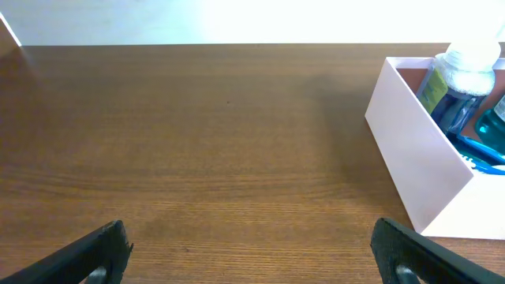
The along-axis distance from the fingertips to the teal mouthwash bottle near (490, 125) works out to 9.3 inches.
To line up with the teal mouthwash bottle near (490, 125), the gripper must shift right.
